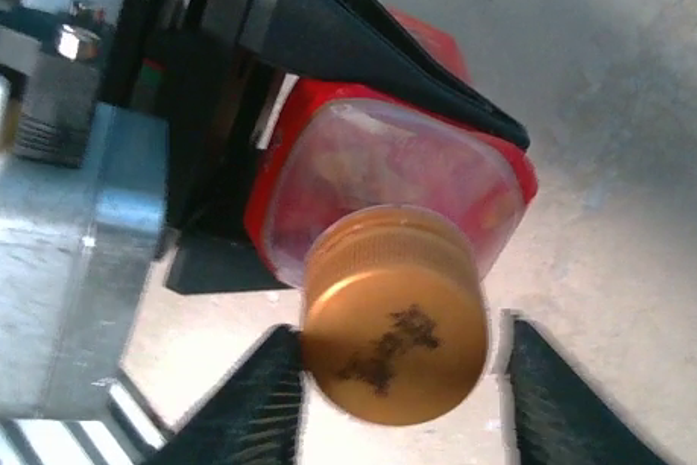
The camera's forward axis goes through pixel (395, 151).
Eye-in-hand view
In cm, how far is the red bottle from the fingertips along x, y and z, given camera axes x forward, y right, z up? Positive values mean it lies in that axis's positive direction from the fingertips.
(2.7, -0.1, 3.2)
